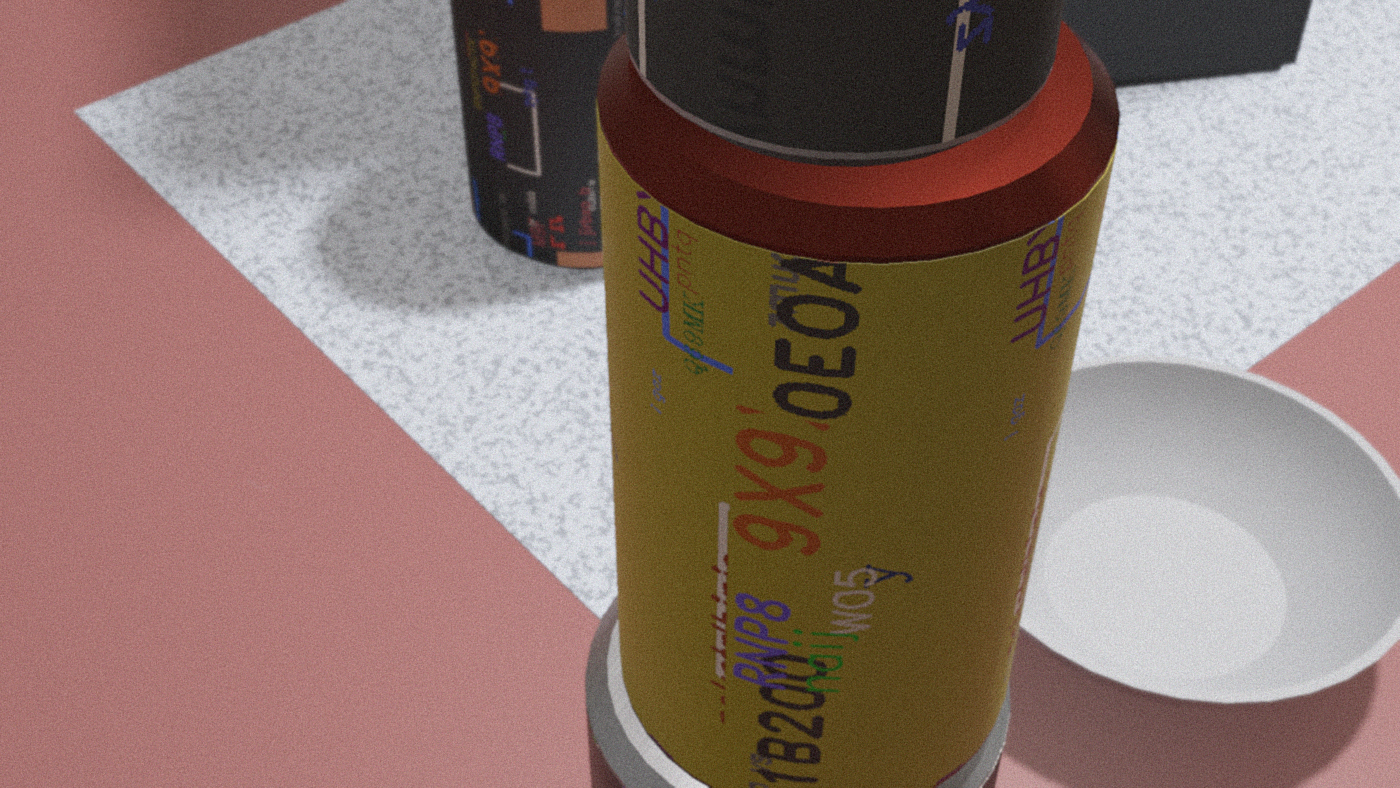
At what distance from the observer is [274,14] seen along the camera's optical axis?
726 millimetres

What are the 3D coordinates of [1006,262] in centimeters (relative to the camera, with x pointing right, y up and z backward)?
(3.6, 1.5, -20.9)

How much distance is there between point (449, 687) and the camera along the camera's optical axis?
48.3 cm

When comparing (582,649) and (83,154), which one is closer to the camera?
(582,649)

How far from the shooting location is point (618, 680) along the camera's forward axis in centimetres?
30.6

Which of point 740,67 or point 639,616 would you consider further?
point 639,616

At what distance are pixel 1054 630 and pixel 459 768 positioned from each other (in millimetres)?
164

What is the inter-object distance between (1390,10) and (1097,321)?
0.245m

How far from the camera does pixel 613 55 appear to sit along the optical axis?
0.755ft

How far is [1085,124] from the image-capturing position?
215 millimetres

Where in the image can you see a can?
(837, 427)

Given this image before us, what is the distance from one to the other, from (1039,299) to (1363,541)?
317 millimetres

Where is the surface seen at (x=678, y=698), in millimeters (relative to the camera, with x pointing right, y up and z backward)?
(-3, -47, -275)

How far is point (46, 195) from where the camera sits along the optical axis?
25.16 inches

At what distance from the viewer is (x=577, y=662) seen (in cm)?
49.0

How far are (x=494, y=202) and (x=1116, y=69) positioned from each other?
0.251 meters

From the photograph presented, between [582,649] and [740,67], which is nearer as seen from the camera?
[740,67]

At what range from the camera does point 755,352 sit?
0.711ft
